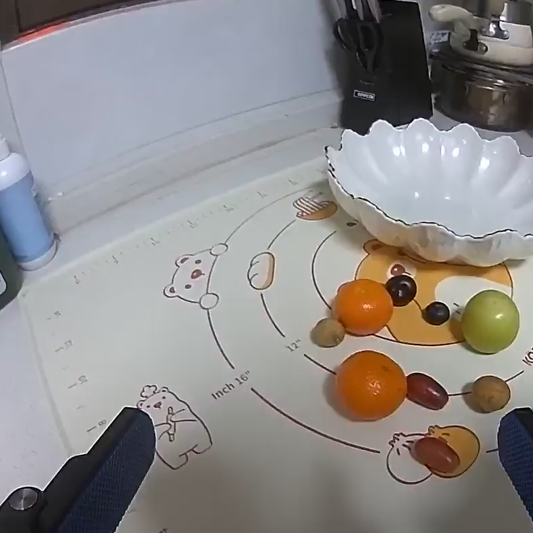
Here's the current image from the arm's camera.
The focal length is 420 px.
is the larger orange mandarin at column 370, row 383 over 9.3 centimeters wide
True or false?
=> false
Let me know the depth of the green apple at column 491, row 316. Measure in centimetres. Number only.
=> 29.8
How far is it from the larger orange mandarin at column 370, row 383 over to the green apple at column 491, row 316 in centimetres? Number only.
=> 11.3
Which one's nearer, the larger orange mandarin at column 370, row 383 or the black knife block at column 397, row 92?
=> larger orange mandarin
